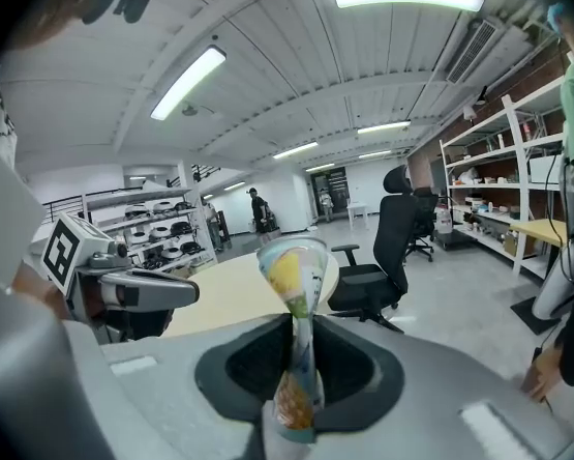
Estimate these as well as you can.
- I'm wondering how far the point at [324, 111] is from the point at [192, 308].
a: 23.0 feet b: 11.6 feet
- b
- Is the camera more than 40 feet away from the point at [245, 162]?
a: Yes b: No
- b
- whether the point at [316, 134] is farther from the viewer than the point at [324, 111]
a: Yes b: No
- a
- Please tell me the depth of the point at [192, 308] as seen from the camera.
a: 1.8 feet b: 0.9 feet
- a
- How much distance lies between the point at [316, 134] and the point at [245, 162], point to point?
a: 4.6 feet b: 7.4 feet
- b
